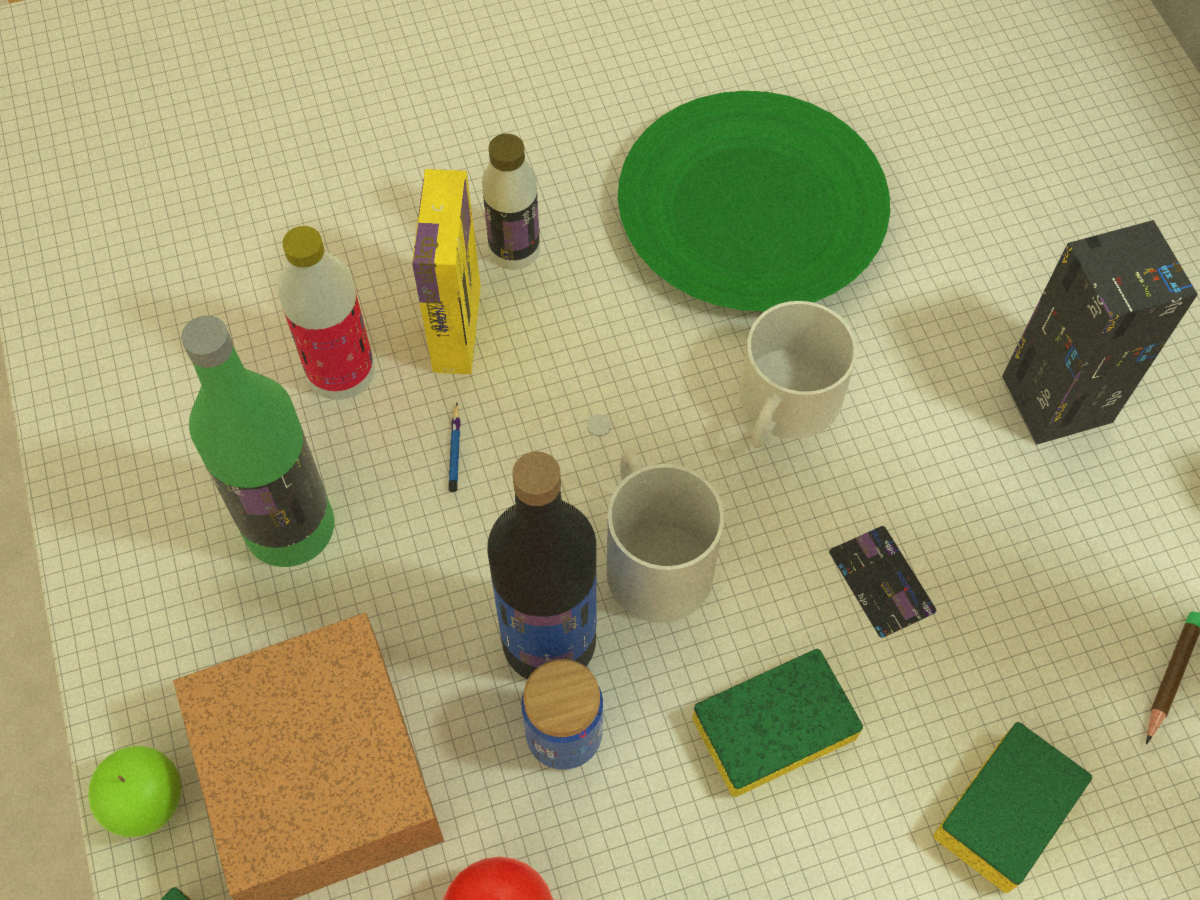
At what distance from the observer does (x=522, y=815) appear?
1.117 meters

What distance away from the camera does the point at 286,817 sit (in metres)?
1.039

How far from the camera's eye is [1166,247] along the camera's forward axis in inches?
43.84

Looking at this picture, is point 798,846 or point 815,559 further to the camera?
point 815,559

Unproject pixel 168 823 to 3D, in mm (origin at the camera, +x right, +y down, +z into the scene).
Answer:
(-327, 283, 1113)

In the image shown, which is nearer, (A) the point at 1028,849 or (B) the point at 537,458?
(B) the point at 537,458

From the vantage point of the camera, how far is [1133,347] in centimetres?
114.5

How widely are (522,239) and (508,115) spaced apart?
0.185 m

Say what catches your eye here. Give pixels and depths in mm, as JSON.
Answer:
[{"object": "mug", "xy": [662, 534], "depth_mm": 1220}, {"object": "jar", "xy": [562, 714], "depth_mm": 1052}]

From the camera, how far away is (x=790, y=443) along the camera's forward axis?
4.149ft

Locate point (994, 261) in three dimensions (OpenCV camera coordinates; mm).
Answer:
(364, -174, 1352)

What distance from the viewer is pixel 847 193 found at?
1.375m

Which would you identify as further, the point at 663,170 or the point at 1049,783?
the point at 663,170

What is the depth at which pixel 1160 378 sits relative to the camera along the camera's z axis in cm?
129.6

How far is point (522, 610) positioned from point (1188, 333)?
0.686 m

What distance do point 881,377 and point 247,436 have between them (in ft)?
1.853

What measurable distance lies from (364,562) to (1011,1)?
875 millimetres

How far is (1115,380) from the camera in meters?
1.192
